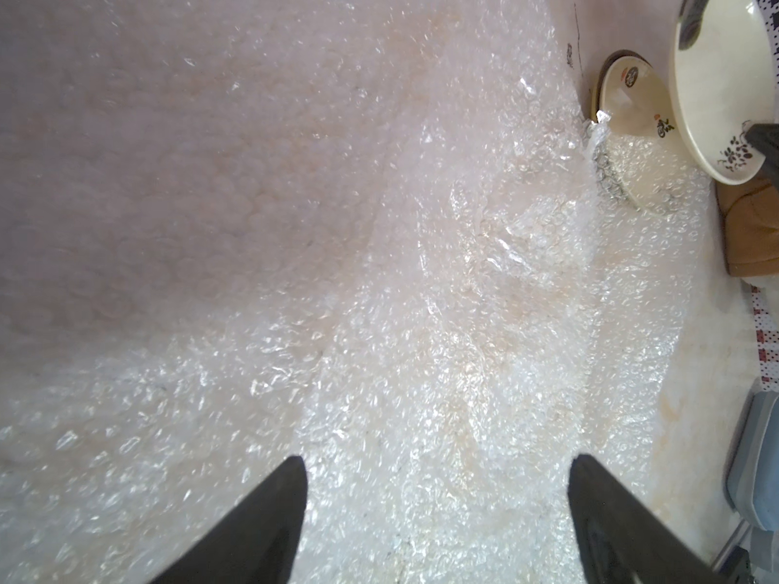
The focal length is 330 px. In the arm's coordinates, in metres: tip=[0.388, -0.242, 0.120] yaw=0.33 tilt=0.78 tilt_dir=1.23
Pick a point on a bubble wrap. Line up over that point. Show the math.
Bubble wrap: pixel (301, 244)
Spot straight below the gripper: (340, 406)
Offset right in the picture ~ -0.024 m
Offset up in the picture ~ 0.082 m
Picture right, in the arm's axes = (cos(yaw), sin(yaw)) = (cos(0.33), sin(0.33)) = (0.946, 0.324)
Picture up, in the arm's axes = (-sin(yaw), cos(yaw)) = (-0.324, 0.946)
Move = offset right * picture right + offset up * picture up = -0.024 * (0.946, 0.324) + 0.082 * (-0.324, 0.946) = (-0.049, 0.070) m
Target = tip + move = (0.388, -0.242) + (-0.049, 0.070) = (0.339, -0.172) m
Length of the move = sqrt((-0.049)**2 + 0.070**2) = 0.085 m
Lined up before moving (within 0.02 m)? 0.085 >= 0.02, so no
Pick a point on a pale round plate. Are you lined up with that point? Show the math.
Pale round plate: pixel (722, 80)
Spot straight below the gripper: (340, 406)
Offset right in the picture ~ 0.304 m
Offset up in the picture ~ 0.243 m
Picture right, in the arm's axes = (cos(yaw), sin(yaw)) = (cos(0.33), sin(0.33)) = (0.946, 0.324)
Picture up, in the arm's axes = (-sin(yaw), cos(yaw)) = (-0.324, 0.946)
Move = offset right * picture right + offset up * picture up = 0.304 * (0.946, 0.324) + 0.243 * (-0.324, 0.946) = (0.209, 0.328) m
Target = tip + move = (0.388, -0.242) + (0.209, 0.328) = (0.597, 0.086) m
Length of the move = sqrt(0.209**2 + 0.328**2) = 0.389 m
Lined up (within 0.02 m)? 0.389 >= 0.02, so no
